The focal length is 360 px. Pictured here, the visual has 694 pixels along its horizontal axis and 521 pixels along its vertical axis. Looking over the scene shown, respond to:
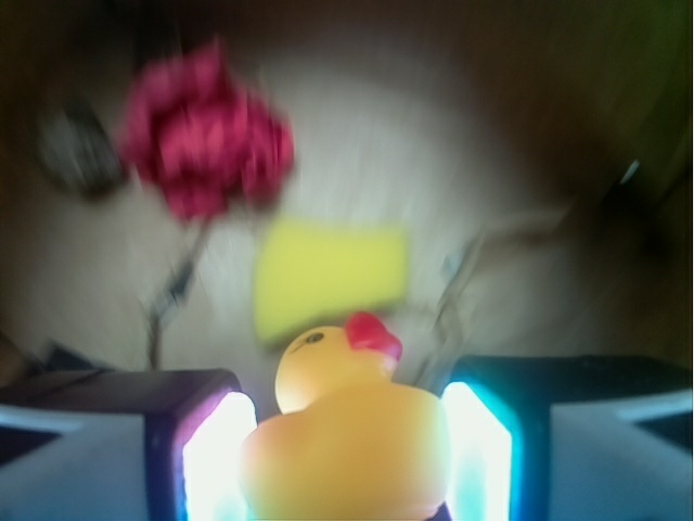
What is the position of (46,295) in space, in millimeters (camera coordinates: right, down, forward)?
(-119, 13, 142)

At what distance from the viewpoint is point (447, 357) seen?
14.3cm

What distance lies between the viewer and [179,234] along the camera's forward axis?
0.491ft

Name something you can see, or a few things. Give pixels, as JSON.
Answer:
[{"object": "red paper", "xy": [207, 130]}]

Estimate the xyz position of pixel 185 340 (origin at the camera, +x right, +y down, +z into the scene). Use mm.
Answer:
(-59, 30, 144)

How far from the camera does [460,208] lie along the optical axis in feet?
0.490

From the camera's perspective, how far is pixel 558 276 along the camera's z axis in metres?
0.145

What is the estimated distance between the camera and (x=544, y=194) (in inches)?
5.77

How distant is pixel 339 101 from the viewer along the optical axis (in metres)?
0.149

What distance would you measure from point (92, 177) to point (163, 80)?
6.9 cm

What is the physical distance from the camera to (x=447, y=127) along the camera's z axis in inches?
5.80

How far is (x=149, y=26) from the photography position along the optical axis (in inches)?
5.75

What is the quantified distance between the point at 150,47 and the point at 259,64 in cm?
5.1

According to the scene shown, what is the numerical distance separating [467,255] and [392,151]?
0.054 metres

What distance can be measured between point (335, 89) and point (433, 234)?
0.241ft
